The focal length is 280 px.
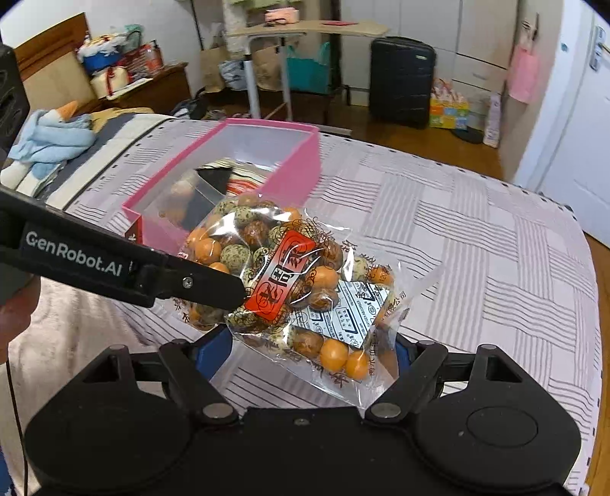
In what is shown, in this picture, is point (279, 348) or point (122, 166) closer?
point (279, 348)

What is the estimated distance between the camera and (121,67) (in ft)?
3.097

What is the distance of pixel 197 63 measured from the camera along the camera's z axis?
60.91 inches

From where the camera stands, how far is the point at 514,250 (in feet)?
1.257

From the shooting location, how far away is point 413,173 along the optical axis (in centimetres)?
52.9

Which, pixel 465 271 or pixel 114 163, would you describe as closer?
pixel 465 271

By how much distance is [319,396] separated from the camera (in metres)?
0.305

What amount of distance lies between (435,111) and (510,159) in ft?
1.808

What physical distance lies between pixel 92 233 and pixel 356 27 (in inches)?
44.61

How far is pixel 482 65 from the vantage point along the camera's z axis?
44.41 inches

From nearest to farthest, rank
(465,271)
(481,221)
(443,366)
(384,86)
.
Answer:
(443,366) → (465,271) → (481,221) → (384,86)

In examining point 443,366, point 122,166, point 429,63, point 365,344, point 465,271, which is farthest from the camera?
point 429,63

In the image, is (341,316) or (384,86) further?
(384,86)

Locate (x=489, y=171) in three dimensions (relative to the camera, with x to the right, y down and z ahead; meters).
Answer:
(1.025, -0.488, 1.234)

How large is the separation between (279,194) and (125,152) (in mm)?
657

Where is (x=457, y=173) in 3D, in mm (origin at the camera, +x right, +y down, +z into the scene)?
(342, -193, 531)

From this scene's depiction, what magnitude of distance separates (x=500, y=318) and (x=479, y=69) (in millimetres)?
1699

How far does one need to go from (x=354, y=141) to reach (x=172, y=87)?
44.21 inches

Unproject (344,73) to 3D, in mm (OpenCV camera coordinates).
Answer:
(277, -1209, 1516)

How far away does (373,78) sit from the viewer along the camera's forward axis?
4.279 feet

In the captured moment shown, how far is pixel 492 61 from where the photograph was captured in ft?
3.515

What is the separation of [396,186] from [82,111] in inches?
55.12

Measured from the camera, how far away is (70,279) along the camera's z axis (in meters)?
0.074
